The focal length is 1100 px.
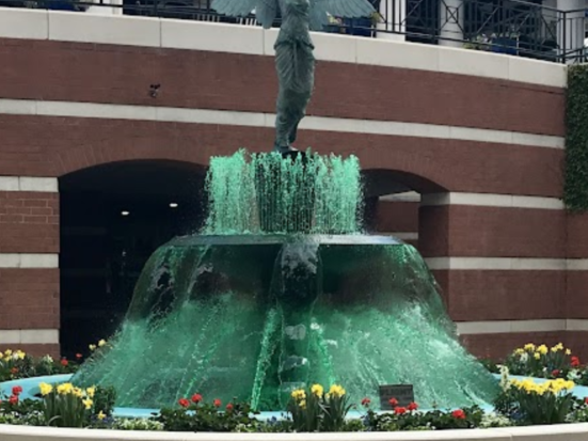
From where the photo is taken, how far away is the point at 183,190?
941 inches

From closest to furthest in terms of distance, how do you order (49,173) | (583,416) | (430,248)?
(583,416)
(49,173)
(430,248)

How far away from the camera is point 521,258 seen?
19.2 metres

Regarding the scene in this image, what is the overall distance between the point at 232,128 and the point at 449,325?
587 cm

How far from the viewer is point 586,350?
63.9 feet

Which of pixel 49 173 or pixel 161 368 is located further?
pixel 49 173

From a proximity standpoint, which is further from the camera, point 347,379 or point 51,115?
point 51,115

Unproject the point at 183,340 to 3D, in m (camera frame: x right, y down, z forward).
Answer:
(-1.12, 1.20, 11.05)

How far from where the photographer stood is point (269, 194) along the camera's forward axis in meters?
11.9

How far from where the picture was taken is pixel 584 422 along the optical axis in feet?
29.9

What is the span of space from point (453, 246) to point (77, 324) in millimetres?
10618

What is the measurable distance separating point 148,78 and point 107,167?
1.66 metres

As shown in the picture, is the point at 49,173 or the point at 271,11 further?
the point at 49,173

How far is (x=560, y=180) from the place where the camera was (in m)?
19.6

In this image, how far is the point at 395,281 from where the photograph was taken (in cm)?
1118

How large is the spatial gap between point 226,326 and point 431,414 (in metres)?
2.80

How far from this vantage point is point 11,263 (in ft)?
50.7

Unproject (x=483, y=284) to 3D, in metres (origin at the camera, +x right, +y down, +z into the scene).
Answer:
(3.23, 1.09, 18.74)

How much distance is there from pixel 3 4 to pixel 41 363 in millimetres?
17110

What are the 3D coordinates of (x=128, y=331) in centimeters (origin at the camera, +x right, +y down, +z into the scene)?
(-175, 117, 1162)

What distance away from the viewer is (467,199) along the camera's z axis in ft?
60.9

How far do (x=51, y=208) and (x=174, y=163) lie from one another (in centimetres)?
197

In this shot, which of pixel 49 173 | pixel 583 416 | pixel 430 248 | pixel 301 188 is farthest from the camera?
pixel 430 248
